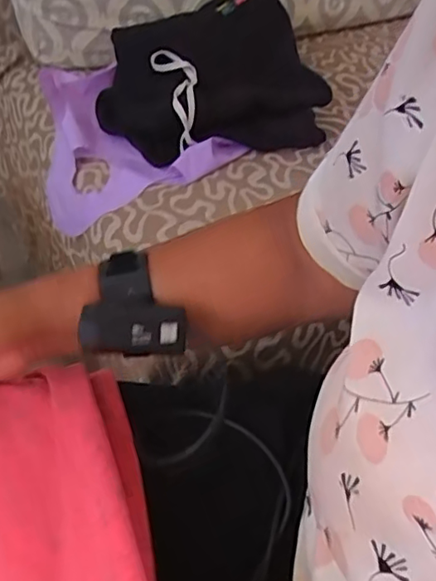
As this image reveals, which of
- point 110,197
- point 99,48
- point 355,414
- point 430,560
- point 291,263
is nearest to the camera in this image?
point 430,560

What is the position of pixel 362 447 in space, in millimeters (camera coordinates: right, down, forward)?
(70, 76, 290)

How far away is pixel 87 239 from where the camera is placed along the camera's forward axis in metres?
0.715

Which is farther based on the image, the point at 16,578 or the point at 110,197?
the point at 110,197

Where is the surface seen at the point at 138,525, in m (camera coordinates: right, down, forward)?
(-0.053, 0.155, 0.393)

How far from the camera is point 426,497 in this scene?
0.855ft

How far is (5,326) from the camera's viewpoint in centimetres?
40.6

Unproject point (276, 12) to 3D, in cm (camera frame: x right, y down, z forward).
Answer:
(7.6, -36.4, 76.9)

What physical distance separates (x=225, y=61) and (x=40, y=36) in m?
0.280

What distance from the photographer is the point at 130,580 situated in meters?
0.303

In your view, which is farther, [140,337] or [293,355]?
[293,355]

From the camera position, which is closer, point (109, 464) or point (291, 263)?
point (109, 464)

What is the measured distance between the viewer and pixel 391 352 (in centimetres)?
30.2

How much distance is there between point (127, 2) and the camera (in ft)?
2.639

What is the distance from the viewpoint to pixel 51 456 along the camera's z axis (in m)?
0.401

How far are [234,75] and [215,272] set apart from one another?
42.4cm

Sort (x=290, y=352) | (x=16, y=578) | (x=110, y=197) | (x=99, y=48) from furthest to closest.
(x=99, y=48), (x=110, y=197), (x=290, y=352), (x=16, y=578)

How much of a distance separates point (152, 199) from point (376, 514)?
19.34 inches

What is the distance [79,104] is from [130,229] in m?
0.230

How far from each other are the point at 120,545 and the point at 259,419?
0.166 meters

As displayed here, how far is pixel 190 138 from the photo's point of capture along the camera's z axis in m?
0.707

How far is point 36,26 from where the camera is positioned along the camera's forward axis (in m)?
0.812

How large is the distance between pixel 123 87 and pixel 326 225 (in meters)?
0.468
